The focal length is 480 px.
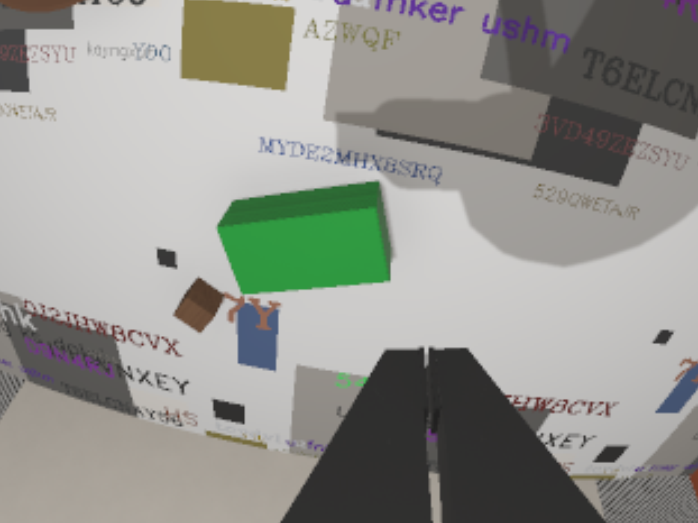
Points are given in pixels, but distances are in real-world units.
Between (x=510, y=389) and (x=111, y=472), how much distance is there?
59.5 cm

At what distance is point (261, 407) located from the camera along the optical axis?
42.7cm

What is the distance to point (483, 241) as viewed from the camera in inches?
11.91

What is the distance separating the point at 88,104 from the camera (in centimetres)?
27.2

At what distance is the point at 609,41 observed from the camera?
8.64 inches

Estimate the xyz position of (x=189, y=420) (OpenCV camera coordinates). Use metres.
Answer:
(-0.163, 0.163, 0.457)

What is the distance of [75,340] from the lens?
0.41 m

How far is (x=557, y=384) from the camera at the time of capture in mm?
376

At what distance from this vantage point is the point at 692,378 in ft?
1.19

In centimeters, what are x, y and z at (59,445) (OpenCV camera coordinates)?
(-46.4, 29.7, 64.0)

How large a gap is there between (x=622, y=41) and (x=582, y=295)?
0.18 meters

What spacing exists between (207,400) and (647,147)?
0.42 metres

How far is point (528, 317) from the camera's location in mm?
336
